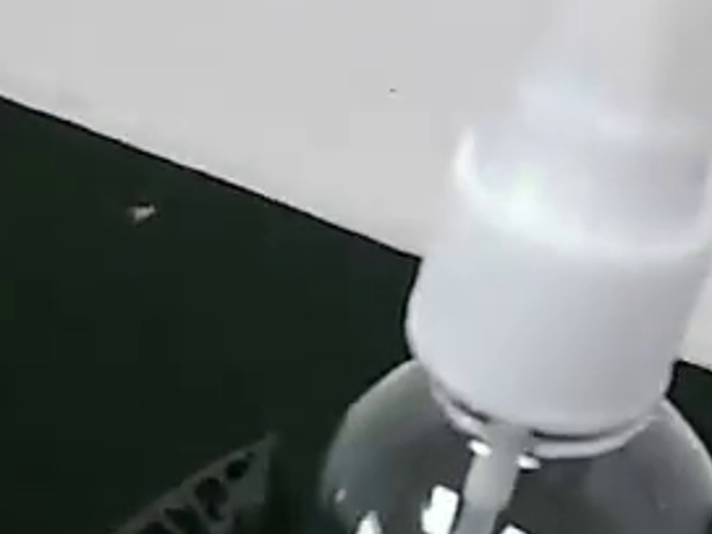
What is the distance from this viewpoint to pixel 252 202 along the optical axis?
32.6 cm

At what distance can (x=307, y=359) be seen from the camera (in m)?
0.275

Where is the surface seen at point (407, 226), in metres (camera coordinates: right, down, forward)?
(0.015, -0.012, 0.339)

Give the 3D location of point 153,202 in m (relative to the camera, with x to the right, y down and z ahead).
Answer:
(-0.055, -0.017, 0.326)

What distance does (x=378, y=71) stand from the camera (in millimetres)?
324

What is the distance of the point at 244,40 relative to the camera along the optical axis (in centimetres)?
34.7

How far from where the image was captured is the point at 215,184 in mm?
333

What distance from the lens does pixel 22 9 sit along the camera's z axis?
39.7 cm

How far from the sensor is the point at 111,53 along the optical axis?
38.1 centimetres

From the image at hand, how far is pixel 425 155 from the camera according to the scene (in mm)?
326

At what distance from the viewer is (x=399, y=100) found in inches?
12.73

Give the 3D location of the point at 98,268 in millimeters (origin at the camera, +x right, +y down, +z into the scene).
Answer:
(-65, 0, 302)

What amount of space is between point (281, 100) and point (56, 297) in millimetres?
93
